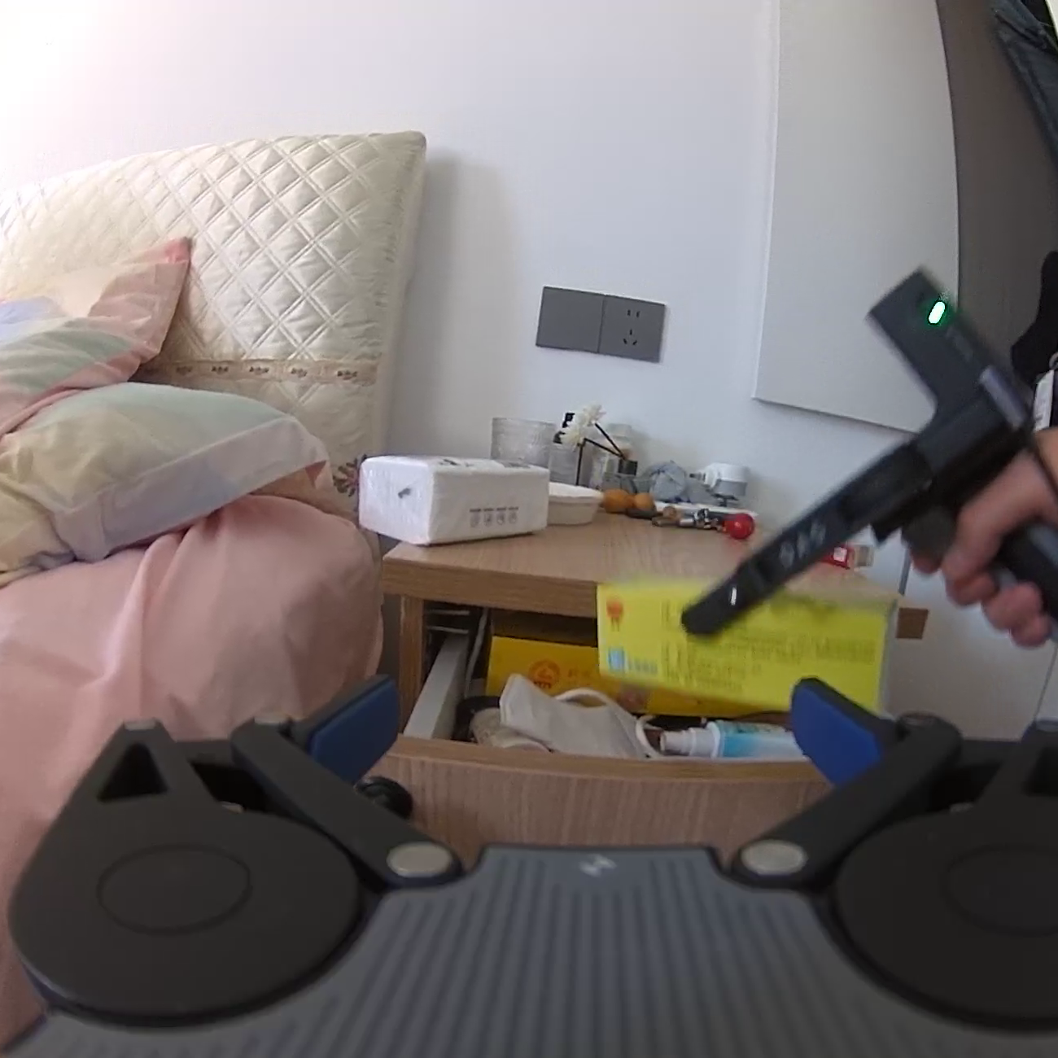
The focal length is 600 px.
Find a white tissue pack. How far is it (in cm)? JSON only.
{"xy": [409, 497], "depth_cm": 41.3}
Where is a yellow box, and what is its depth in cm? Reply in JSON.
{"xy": [554, 655], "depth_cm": 41.9}
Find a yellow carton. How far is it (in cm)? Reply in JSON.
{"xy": [834, 637], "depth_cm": 24.4}
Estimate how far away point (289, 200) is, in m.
0.58
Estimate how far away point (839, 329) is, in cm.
80.7
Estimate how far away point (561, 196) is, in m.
0.75
